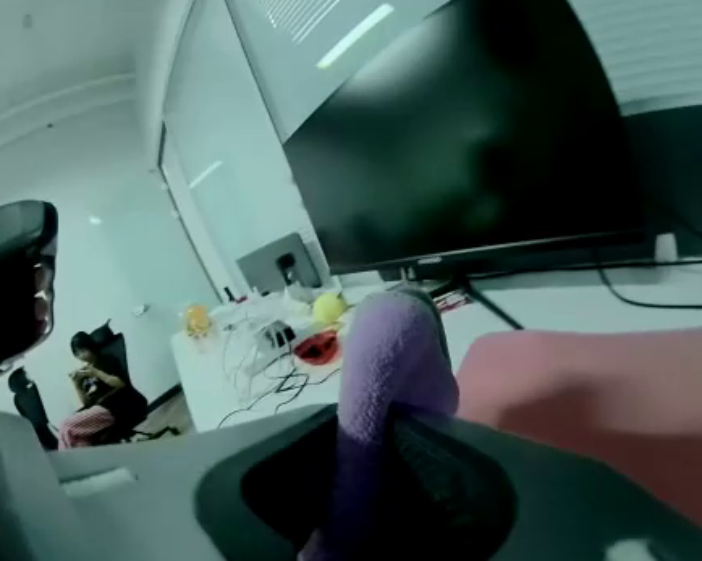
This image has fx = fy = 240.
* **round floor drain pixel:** Round floor drain not visible.
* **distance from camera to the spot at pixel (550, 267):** 16 inches.
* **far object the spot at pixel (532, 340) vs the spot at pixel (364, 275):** The spot at pixel (364, 275).
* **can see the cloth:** Yep.
